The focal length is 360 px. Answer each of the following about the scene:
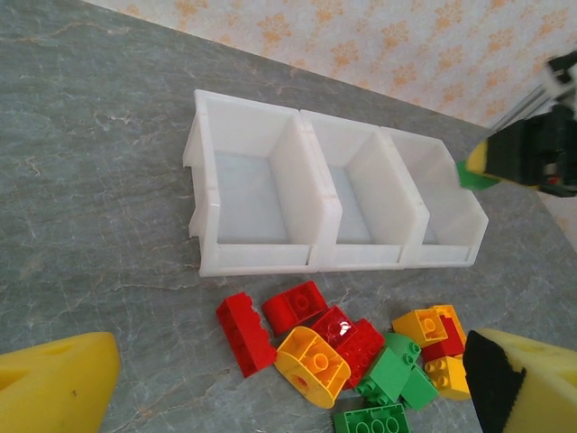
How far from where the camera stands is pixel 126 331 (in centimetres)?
28.1

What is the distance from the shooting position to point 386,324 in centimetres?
39.1

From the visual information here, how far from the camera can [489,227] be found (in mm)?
593

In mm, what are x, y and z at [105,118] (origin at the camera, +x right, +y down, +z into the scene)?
(-197, -109, 388)

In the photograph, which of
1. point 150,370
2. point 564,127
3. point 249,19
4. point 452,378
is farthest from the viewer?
point 249,19

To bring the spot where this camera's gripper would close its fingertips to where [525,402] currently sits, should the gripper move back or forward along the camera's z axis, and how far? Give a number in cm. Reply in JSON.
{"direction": "back", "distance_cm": 2.5}

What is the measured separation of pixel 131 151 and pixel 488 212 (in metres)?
0.577

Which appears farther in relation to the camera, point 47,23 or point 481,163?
point 47,23

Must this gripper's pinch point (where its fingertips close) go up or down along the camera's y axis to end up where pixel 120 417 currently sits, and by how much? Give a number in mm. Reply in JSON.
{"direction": "down", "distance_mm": 107}

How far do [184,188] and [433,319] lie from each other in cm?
30.0

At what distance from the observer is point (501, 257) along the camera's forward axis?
559mm

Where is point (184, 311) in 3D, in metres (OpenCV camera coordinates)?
(-0.087, 0.082, 0.309)

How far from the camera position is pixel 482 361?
0.273 ft

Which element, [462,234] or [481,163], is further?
[462,234]

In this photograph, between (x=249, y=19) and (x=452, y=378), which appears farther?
(x=249, y=19)

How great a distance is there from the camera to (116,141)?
37.8cm

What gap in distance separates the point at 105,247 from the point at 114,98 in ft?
0.641

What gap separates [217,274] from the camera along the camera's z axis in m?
0.313

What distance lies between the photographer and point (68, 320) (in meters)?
0.269

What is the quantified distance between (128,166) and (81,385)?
12.59 inches

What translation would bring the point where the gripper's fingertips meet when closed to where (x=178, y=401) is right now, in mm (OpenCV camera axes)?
(-82, 106, 176)

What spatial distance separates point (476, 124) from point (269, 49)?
1.852ft

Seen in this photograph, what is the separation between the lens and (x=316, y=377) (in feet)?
0.958

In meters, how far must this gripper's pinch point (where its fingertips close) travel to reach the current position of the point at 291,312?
0.238

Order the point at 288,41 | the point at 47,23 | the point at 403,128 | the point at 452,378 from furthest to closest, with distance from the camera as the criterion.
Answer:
1. the point at 403,128
2. the point at 288,41
3. the point at 47,23
4. the point at 452,378

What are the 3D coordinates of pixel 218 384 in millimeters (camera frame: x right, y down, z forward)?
(-53, 136, 288)

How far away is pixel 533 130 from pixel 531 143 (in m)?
0.012
